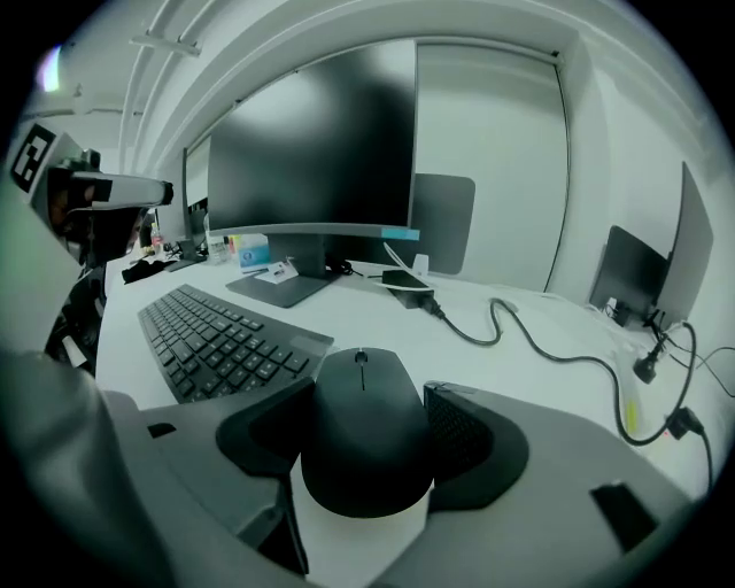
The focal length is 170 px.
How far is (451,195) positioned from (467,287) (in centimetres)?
21.9

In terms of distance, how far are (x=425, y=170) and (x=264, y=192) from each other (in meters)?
0.38

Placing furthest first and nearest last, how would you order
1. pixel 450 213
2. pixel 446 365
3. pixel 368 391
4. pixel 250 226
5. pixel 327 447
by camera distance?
pixel 450 213 > pixel 250 226 > pixel 446 365 > pixel 368 391 > pixel 327 447

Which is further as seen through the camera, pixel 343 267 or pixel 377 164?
pixel 343 267

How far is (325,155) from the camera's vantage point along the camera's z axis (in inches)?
8.82

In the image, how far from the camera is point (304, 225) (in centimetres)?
27.3

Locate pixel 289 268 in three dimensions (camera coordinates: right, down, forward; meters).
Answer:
(-0.182, -0.057, 0.375)

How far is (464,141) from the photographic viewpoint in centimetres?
32.3

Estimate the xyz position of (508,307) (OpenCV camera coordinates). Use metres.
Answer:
(0.273, 0.028, 0.287)

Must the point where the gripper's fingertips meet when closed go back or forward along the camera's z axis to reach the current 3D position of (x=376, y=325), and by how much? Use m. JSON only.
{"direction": "forward", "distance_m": 0.133}

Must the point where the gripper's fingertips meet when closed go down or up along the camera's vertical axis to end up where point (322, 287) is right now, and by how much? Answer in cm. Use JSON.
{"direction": "up", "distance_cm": 6.4}

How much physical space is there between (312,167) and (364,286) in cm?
23.9

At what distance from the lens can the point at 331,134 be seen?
20.8 cm

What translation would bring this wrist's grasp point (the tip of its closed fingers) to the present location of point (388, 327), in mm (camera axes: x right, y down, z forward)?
(34, -5, 128)

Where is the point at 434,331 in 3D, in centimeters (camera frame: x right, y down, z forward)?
(9.1, 5.4, 23.1)

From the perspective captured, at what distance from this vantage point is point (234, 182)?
28.3 cm

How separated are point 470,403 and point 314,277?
360 millimetres

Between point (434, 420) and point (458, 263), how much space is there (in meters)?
0.39

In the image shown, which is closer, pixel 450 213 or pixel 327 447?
pixel 327 447

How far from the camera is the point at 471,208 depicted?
344 mm

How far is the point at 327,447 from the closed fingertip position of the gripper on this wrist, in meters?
0.05

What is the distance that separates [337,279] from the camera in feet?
1.27

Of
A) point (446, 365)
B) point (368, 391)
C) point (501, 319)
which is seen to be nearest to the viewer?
point (368, 391)

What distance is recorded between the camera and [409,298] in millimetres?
282

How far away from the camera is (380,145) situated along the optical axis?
7.85 inches

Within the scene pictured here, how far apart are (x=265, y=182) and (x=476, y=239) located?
0.50 metres

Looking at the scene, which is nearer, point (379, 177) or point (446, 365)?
point (446, 365)
